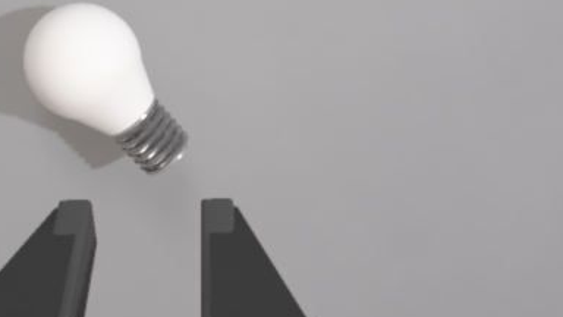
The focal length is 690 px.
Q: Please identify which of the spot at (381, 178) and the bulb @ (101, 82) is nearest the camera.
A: the bulb @ (101, 82)
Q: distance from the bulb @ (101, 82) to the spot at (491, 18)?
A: roughly 13.1 cm
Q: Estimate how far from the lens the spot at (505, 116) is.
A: roughly 24.8 cm
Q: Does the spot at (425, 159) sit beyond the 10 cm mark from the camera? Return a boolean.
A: true
